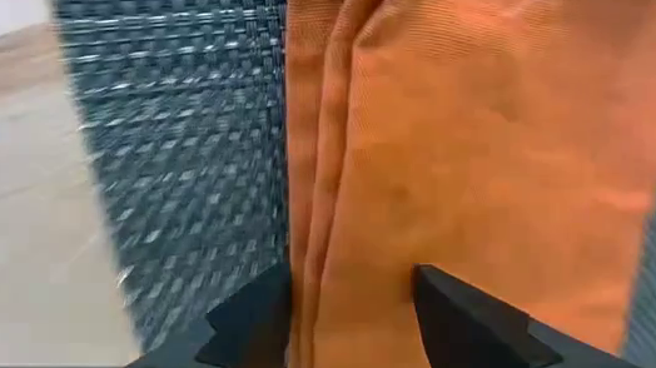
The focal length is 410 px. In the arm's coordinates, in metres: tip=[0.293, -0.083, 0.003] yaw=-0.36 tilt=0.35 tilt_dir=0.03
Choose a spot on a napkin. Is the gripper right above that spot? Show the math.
Napkin: pixel (358, 270)
Going straight down, the gripper lands at: (349, 282)
Gap right in the picture: about 0.000 m
Gap up in the picture: about 0.005 m
Picture right, in the arm's axes = (cos(yaw), sin(yaw)) = (cos(-0.36), sin(-0.36)) = (0.936, -0.352)
Picture up, in the arm's axes = (-sin(yaw), cos(yaw)) = (0.352, 0.936)
Move = gap right * picture right + gap up * picture up = 0.000 * (0.936, -0.352) + 0.005 * (0.352, 0.936) = (0.002, 0.005) m
New position = tip + move = (0.293, -0.083) + (0.002, 0.005) = (0.295, -0.078) m
Distance to move = sqrt(0.002^2 + 0.005^2) = 0.005 m
Lined up (within 0.02 m)? 0.005 < 0.02, so yes
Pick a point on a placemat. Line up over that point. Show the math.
Placemat: pixel (184, 132)
Going straight down, the gripper lands at: (349, 282)
Gap right in the picture: about -0.040 m
Gap up in the picture: about 0.041 m
Picture right, in the arm's axes = (cos(yaw), sin(yaw)) = (cos(-0.36), sin(-0.36)) = (0.936, -0.352)
Picture up, in the arm's axes = (-sin(yaw), cos(yaw)) = (0.352, 0.936)
Move = gap right * picture right + gap up * picture up = -0.040 * (0.936, -0.352) + 0.041 * (0.352, 0.936) = (-0.023, 0.052) m
New position = tip + move = (0.293, -0.083) + (-0.023, 0.052) = (0.270, -0.031) m
Distance to move = sqrt((-0.023)^2 + 0.052^2) = 0.057 m
Already lined up (within 0.02 m)? 0.057 >= 0.02, so no
